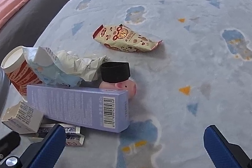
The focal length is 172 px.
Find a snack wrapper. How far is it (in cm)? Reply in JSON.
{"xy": [126, 37], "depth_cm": 28.0}
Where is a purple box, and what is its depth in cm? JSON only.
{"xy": [79, 107], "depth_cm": 19.1}
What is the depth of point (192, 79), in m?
0.233
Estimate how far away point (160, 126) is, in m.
0.198
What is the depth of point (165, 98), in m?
0.222
